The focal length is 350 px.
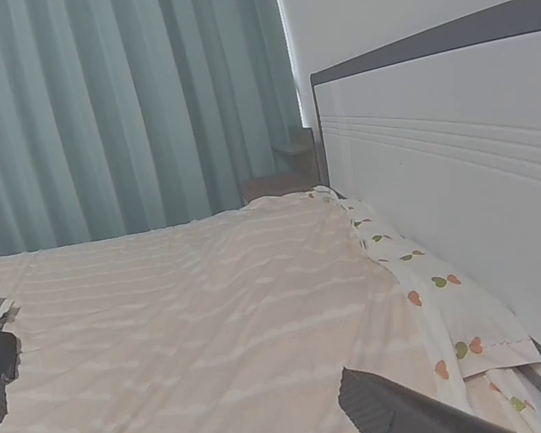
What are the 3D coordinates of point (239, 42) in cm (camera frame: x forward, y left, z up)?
(153.2, 11.1, 79.3)

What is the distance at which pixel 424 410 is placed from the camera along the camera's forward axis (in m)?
0.074

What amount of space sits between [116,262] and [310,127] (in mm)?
958

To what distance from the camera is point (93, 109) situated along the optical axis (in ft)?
4.738

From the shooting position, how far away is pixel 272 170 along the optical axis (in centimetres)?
177.5

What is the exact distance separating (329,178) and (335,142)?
19.1 centimetres

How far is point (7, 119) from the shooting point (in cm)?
135.6

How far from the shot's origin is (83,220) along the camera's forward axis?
1562 mm

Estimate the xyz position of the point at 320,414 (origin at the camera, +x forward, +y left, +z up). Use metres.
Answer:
(0.385, -0.066, -0.221)

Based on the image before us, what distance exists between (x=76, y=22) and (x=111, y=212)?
3.046ft

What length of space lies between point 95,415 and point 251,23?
1605 mm

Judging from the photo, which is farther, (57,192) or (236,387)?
(57,192)

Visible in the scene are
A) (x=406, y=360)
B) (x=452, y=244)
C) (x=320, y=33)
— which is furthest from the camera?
(x=320, y=33)

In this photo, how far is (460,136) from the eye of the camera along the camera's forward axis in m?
0.560

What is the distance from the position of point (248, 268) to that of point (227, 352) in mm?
228

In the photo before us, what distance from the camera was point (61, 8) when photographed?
50.14 inches

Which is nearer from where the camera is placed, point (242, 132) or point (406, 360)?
point (406, 360)

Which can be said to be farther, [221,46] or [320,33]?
[221,46]

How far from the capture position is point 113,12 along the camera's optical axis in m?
1.342

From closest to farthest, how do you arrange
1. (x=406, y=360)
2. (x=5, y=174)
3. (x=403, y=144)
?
(x=406, y=360), (x=403, y=144), (x=5, y=174)

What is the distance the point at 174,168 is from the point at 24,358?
1149 mm

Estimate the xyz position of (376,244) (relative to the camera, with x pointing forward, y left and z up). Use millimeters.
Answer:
(682, -201, -53)

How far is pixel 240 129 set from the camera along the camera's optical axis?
5.502 feet
